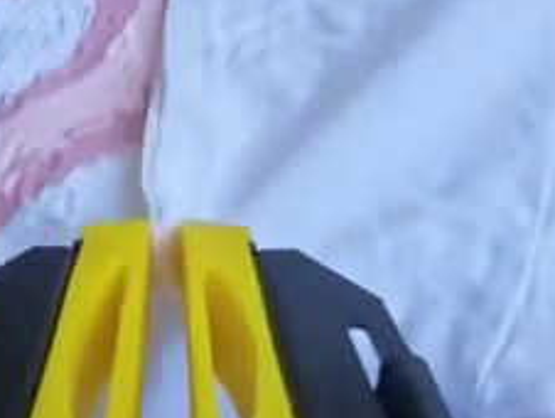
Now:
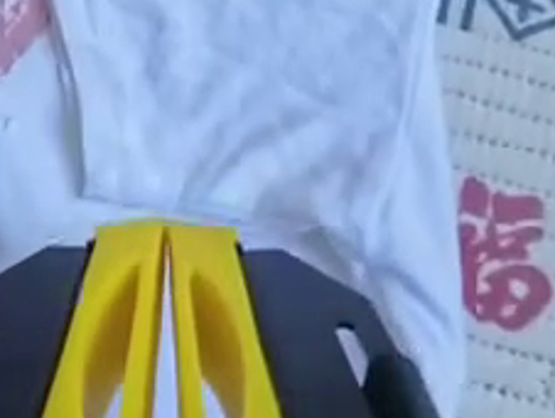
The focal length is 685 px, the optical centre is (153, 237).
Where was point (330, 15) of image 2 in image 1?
[538, 84]
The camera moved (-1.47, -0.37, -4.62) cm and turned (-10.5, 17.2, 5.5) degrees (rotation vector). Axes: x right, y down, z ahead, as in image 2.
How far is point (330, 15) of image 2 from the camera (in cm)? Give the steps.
In image 1: (538, 84)
Lens distortion: too large to triangulate
Estimated depth ≈ 21.7 cm
